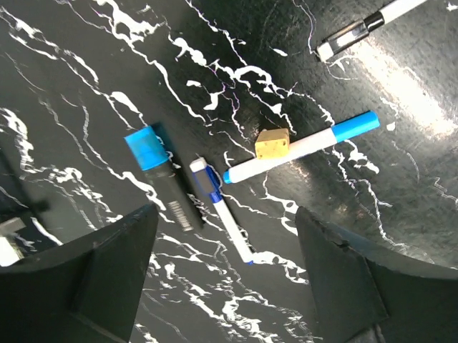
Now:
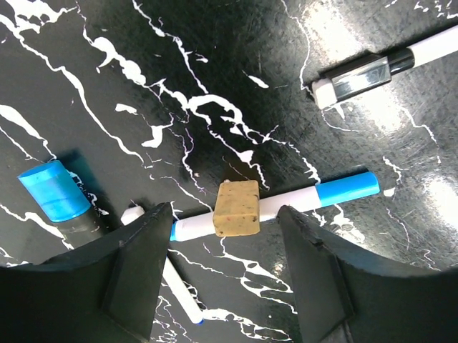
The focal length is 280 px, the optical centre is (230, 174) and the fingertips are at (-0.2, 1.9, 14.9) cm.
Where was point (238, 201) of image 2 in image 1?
[273, 136]
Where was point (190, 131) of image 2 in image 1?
[236, 94]
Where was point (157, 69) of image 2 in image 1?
[213, 53]
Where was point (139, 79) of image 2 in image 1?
[202, 62]
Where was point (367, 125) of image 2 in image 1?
[363, 73]
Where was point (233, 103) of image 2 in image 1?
[264, 70]
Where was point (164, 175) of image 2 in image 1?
[220, 130]
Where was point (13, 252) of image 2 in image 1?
[113, 207]
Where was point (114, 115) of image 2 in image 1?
[186, 89]
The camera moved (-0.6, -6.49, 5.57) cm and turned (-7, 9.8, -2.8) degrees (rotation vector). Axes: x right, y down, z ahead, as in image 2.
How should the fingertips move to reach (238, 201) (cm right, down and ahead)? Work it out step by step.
Match in image 1: (273, 136)
Lens distortion: small
With the camera's turn undone = (273, 136) rotated by (7, -9.8, 2.8) degrees = (228, 102)
Parallax in y = 102 - 201 = -99 px
Pixels from centre = 102 - 174 = -72 px
Depth = (focal length * move down - pixels from centre * move ahead) / parallax = (280 * (-6.49) - (-72) * 5.57) / (-99) = (-1817.2 - (-401.04)) / (-99) = -1416.16 / (-99) = 14.3 cm
Right of the camera = (x - centre x) * depth / focal length = (238 - 230) * 14.3 / 280 = 0.4 cm
Down from the camera = (y - centre y) * depth / focal length = (201 - 174) * 14.3 / 280 = 1.4 cm
Offset = (right, down, depth) - fingertips = (0.4, 1.4, 14.3) - (-0.2, 1.9, 14.9) = (0.6, -0.5, -0.6) cm
Between the fingers? yes
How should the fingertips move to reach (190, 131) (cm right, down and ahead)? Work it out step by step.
Match in image 1: (236, 94)
Lens distortion: small
With the camera's turn undone = (236, 94) rotated by (7, -9.8, 2.8) degrees = (192, 54)
Parallax in y = 54 - 131 = -77 px
Pixels from centre = 54 - 174 = -120 px
Depth = (focal length * move down - pixels from centre * move ahead) / parallax = (280 * (-6.49) - (-120) * 5.57) / (-77) = (-1817.2 - (-668.4)) / (-77) = -1148.8 / (-77) = 14.9 cm
Right of the camera = (x - centre x) * depth / focal length = (190 - 230) * 14.9 / 280 = -2.1 cm
Down from the camera = (y - centre y) * depth / focal length = (131 - 174) * 14.9 / 280 = -2.3 cm
Offset = (right, down, depth) - fingertips = (-2.1, -2.3, 14.9) - (-0.2, 1.9, 14.9) = (-1.9, -4.2, 0.0) cm
Between the fingers? no
